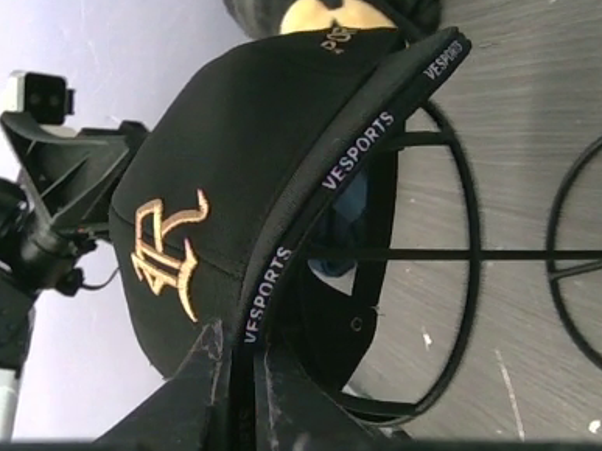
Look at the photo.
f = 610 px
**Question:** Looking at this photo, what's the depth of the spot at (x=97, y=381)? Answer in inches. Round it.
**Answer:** The depth is 33 inches.

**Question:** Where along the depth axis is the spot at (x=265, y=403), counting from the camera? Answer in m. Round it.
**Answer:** Depth: 0.09 meters.

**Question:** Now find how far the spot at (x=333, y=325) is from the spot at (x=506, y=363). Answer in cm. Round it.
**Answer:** Just about 31 centimeters.

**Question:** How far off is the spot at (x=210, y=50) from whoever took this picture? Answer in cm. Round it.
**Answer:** Maybe 82 centimeters.

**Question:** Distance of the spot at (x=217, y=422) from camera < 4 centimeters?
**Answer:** no

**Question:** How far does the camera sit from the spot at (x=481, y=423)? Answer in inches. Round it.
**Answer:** Roughly 19 inches from the viewpoint.

